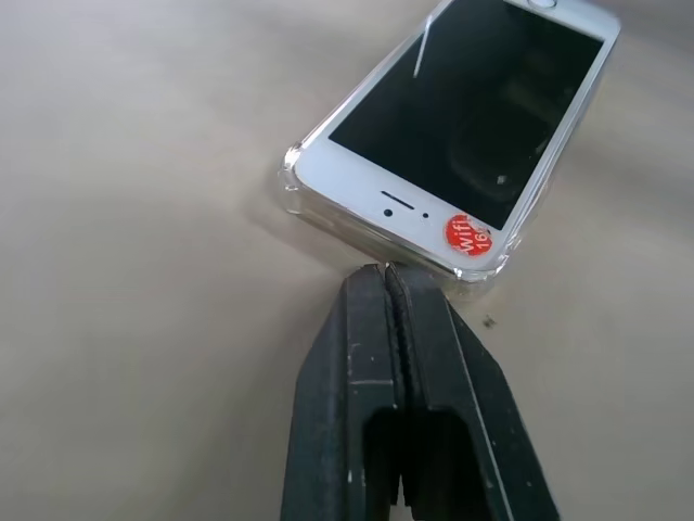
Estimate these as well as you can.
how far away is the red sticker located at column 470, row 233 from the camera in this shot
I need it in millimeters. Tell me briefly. Looks like 106 mm.
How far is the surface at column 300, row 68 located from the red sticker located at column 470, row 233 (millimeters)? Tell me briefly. Just about 78 mm.
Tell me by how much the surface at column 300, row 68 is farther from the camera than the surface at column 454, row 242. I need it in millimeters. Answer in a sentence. The gap is 32 mm.
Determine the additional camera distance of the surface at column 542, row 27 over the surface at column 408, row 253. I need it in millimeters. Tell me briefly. Approximately 50 mm.
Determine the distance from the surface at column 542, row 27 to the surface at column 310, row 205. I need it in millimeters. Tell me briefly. About 116 mm apart.
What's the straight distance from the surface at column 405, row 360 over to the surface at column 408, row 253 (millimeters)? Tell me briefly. ~44 mm
